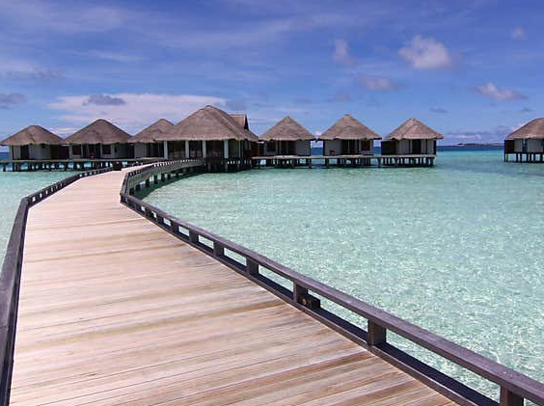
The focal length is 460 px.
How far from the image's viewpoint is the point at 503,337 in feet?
19.4

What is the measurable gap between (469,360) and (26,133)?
49.7 m

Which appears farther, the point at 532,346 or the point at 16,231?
the point at 16,231

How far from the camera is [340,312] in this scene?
696 centimetres

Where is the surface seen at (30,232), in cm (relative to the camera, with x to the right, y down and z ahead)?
(-500, 62, 961)

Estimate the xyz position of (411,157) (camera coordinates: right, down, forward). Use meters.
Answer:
(13.65, -4.43, 45.40)

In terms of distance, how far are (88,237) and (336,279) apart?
15.7 feet

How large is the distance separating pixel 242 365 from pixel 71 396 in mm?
1219

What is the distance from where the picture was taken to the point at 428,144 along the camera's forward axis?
150ft

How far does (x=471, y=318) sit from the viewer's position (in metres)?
6.52

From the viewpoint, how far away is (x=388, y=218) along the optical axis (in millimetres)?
15158

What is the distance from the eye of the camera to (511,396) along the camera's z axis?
8.59 ft

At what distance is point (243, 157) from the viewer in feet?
141

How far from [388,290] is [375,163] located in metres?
47.1

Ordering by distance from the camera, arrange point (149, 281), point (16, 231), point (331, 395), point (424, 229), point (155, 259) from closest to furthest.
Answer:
point (331, 395), point (149, 281), point (155, 259), point (16, 231), point (424, 229)

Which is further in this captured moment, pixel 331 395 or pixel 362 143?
pixel 362 143

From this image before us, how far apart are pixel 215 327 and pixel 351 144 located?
42.6 metres

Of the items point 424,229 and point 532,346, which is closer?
point 532,346

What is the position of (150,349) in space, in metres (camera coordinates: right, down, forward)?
(-1.02, 1.24, 3.90)

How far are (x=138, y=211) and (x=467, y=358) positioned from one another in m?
10.6

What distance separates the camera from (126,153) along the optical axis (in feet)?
154

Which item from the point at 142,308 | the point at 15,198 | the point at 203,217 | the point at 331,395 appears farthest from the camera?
the point at 15,198

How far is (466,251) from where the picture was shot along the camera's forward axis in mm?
10535
